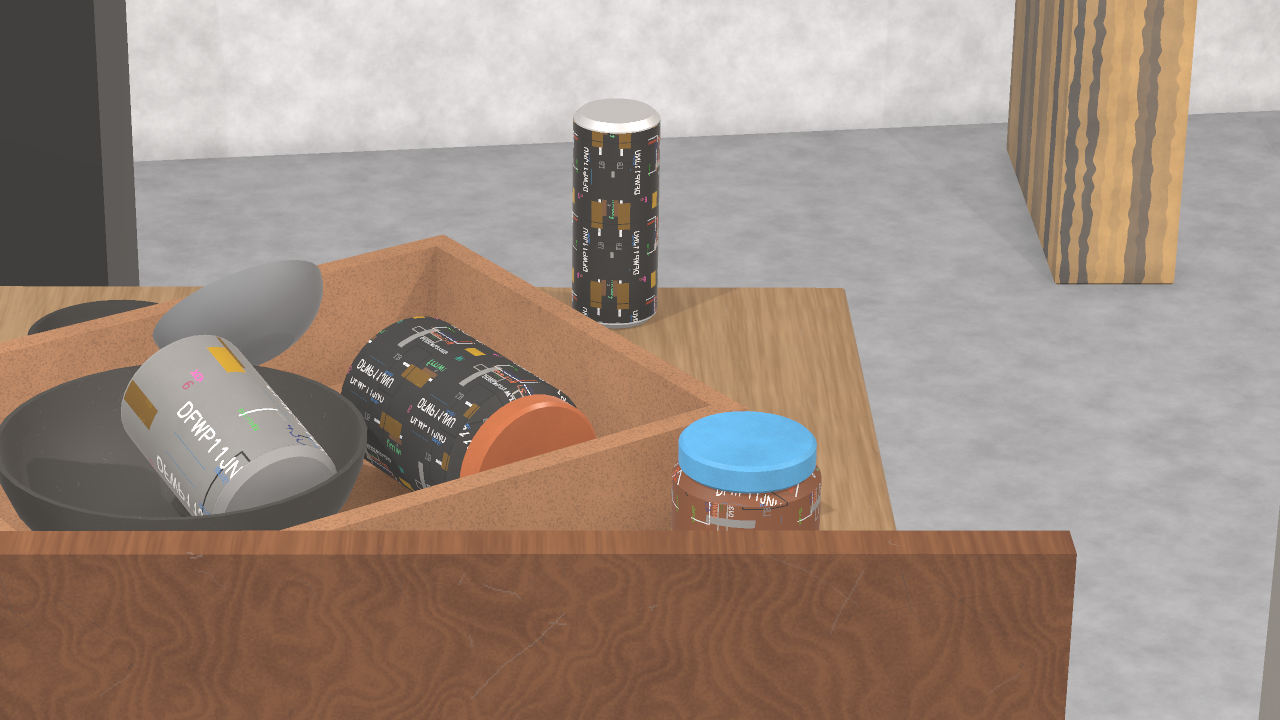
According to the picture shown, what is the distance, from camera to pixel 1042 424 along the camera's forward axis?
418.8 centimetres

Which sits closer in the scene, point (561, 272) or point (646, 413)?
point (646, 413)

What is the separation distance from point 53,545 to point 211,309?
562 mm

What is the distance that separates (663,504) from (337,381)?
0.29 meters

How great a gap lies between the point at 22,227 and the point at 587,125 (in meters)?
1.98

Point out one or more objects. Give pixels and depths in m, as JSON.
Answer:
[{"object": "jar", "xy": [452, 405], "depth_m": 1.819}]

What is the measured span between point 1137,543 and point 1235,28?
4.905ft

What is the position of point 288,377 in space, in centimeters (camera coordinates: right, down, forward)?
(-19.2, 1.0, 188.1)

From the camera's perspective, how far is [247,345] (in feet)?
6.20

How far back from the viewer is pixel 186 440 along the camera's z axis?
177.3 cm

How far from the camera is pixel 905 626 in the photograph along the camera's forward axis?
1.33 m

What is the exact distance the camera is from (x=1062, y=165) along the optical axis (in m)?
4.53

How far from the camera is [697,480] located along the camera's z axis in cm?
173.1

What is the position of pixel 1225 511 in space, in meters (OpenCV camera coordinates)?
(0.676, 0.175, 3.977)

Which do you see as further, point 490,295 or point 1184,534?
point 1184,534

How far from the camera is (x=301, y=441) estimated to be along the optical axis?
5.790 feet

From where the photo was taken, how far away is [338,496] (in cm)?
177.4

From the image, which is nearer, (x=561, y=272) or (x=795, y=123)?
(x=561, y=272)
